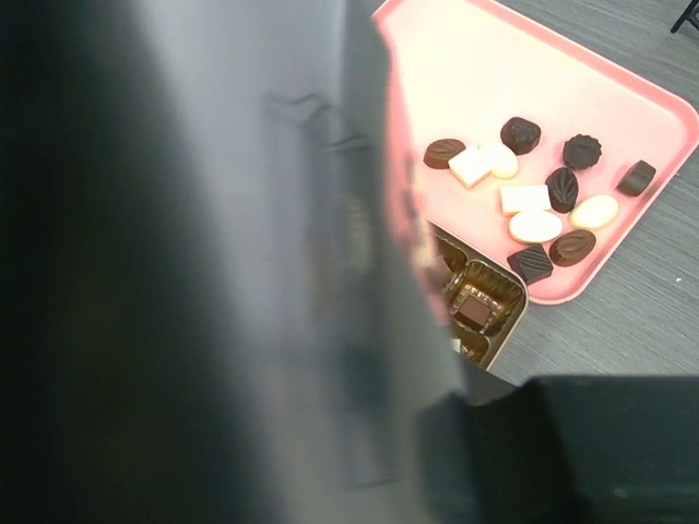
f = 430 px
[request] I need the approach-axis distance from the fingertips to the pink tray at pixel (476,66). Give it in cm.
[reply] 31.5 centimeters
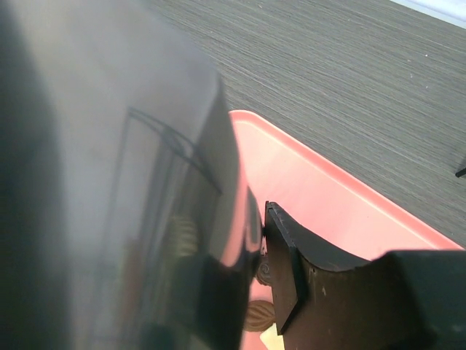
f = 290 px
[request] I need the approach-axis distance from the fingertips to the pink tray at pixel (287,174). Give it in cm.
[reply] 10.5 centimeters
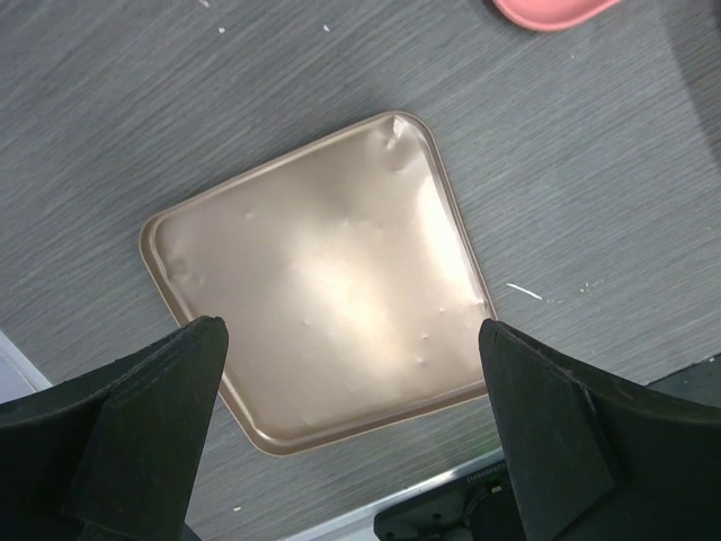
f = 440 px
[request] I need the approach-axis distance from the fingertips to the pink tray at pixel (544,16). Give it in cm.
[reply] 15.3 centimeters
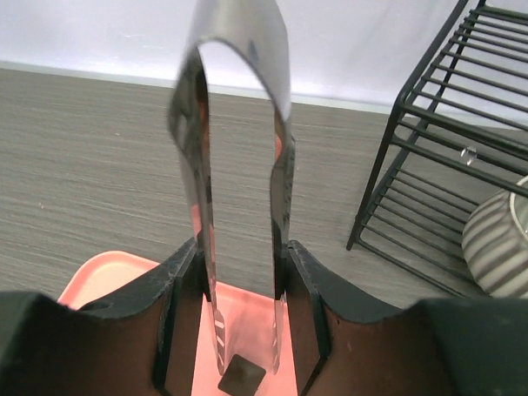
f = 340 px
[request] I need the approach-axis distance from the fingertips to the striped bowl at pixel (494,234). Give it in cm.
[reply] 5.6 centimeters
